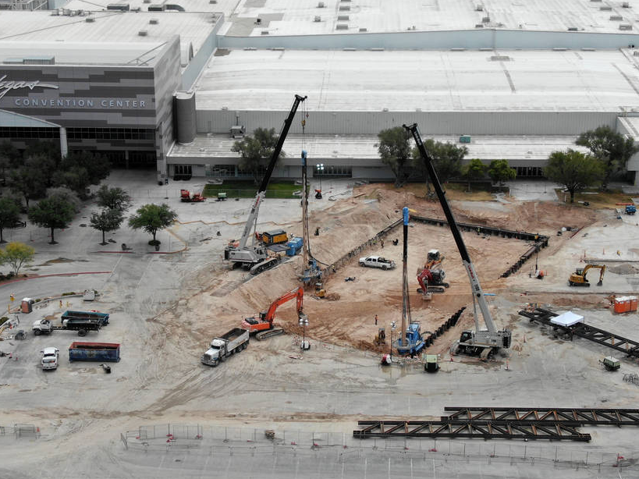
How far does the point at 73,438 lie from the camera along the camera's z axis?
75634 mm

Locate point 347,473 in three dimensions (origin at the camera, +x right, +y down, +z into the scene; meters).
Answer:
(1.76, 14.62, 71.70)

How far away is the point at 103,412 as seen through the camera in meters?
78.9

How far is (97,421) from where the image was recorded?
77697mm

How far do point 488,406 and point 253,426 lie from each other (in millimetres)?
16468

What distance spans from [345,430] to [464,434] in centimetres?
791

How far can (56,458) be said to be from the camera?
7339cm

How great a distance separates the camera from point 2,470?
7194cm

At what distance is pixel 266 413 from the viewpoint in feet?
259

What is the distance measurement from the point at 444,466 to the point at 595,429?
11611 mm

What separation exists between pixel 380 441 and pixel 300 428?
18.3 ft

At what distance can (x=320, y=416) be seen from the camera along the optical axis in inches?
3085

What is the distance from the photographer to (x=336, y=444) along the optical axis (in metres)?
74.9

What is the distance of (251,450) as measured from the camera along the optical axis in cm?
7417

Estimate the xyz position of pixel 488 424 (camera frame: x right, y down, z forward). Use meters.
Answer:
(11.35, 12.38, 76.90)

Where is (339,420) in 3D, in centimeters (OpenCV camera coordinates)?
(138, 1232, 7781)

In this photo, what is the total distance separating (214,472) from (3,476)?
13.1 m

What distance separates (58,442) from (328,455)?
698 inches
